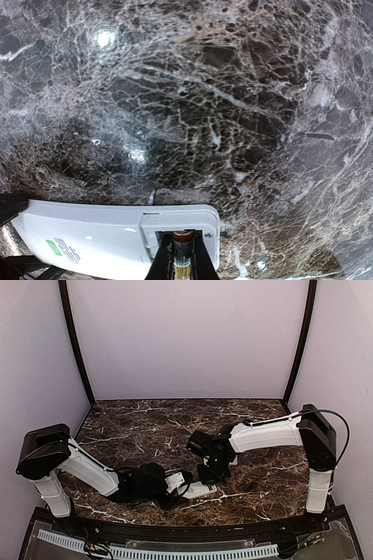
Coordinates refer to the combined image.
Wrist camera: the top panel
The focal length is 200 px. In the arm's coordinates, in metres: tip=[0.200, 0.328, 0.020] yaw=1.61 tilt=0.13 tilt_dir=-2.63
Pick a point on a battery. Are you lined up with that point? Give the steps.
Battery: pixel (183, 256)
Where the gripper would land: (181, 242)
Error right in the image ≈ 0.001 m
Error up in the image ≈ -0.005 m
Image right, in the arm's axes = (cos(yaw), sin(yaw)) = (cos(1.61), sin(1.61)) = (-0.039, 0.999)
Image up, in the arm's axes = (-sin(yaw), cos(yaw)) = (-0.999, -0.039)
Move = error right * image right + error up * image up = 0.001 * (-0.039, 0.999) + (-0.005) * (-0.999, -0.039) = (0.005, 0.001) m
Goal = tip + move = (0.200, 0.328) + (0.005, 0.001) = (0.205, 0.329) m
Distance to move = sqrt(0.005^2 + 0.001^2) = 0.005 m
Lined up (within 0.02 m)? 0.005 < 0.02, so yes
